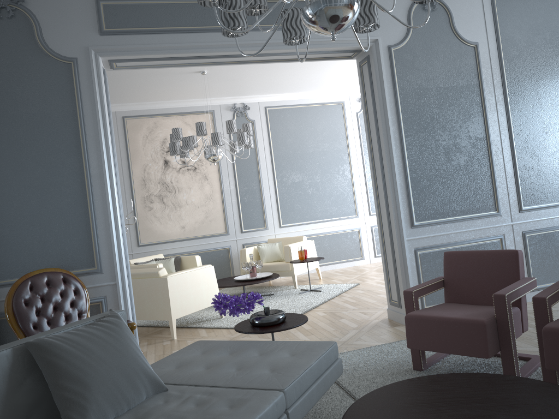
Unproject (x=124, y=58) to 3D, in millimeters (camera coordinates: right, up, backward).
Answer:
(-1072, 991, -3354)

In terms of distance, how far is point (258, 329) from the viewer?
2565 millimetres

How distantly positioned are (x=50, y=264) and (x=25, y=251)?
0.17 meters

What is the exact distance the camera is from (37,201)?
10.3 ft

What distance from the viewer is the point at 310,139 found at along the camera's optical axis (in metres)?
7.45

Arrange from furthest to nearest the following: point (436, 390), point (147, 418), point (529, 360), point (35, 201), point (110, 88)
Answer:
point (110, 88), point (35, 201), point (529, 360), point (436, 390), point (147, 418)

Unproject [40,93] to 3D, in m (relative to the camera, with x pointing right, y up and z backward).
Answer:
(-1.56, 0.71, -3.16)

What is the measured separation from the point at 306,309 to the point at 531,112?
8.79ft

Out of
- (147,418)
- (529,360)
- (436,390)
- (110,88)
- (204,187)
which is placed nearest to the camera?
(147,418)

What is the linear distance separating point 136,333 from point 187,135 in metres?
4.12

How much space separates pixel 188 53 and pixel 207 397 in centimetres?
246

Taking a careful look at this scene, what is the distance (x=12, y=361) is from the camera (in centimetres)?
156

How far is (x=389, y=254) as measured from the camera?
3.90m

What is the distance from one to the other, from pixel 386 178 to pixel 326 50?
1.10m

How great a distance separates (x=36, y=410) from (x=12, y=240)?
1.77 m

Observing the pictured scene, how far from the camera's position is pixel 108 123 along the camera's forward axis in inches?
129

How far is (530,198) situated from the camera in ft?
13.3

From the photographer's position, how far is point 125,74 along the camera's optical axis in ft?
17.9

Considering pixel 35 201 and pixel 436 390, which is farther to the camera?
pixel 35 201

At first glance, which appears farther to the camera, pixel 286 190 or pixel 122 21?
pixel 286 190

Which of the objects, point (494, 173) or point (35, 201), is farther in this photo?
point (494, 173)

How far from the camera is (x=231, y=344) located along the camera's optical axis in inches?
95.4

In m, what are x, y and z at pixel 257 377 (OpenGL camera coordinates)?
(-0.09, -0.69, -1.89)
